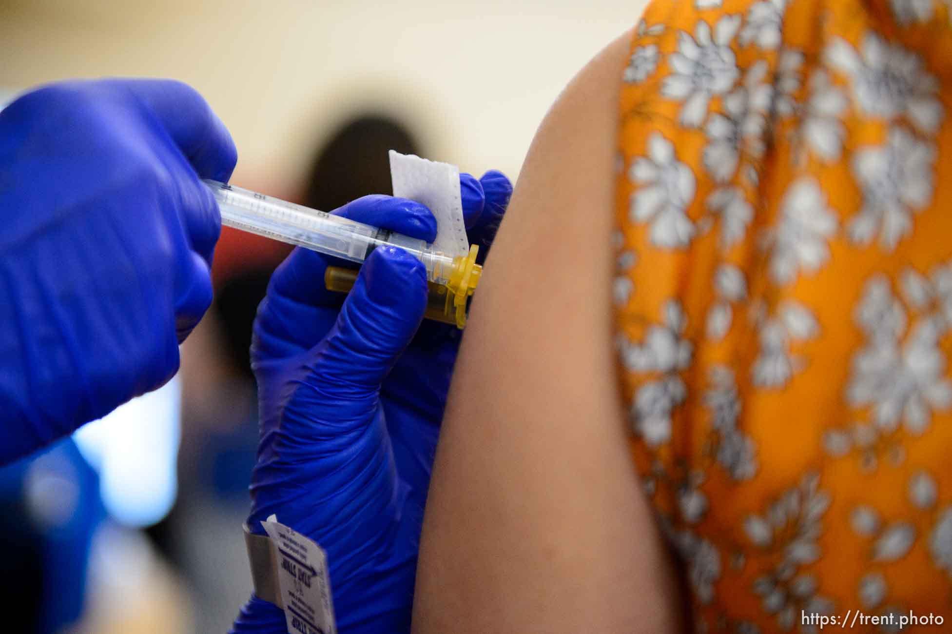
1. How far into the scene is the white gauze pad, counting from the camera?
1) 21 centimeters
2) 102 centimeters
3) 61 centimeters
4) 36 centimeters
1
